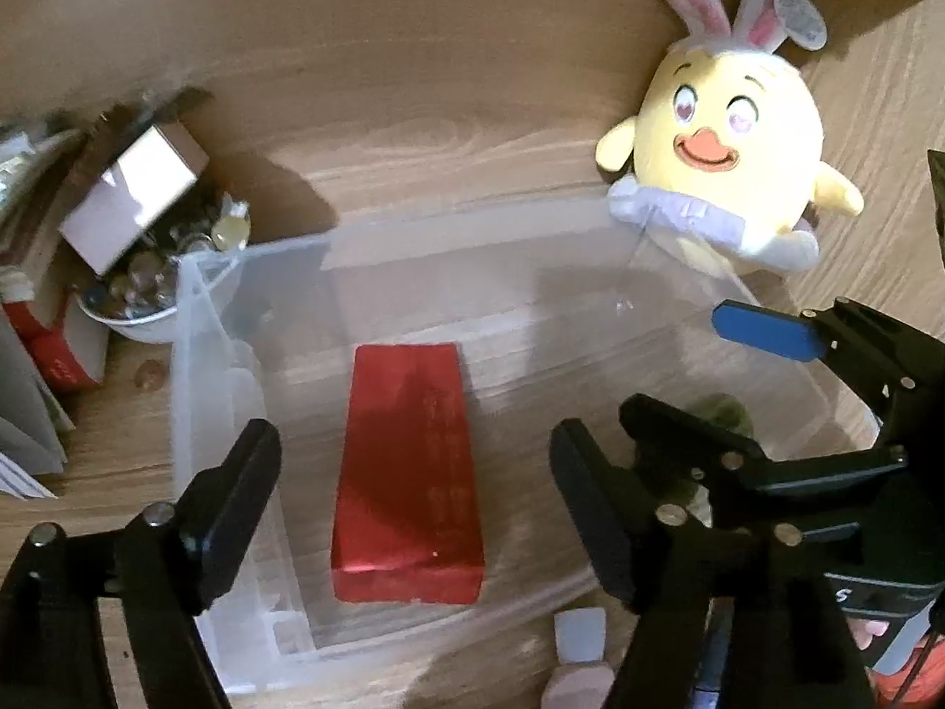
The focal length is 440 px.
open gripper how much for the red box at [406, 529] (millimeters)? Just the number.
53
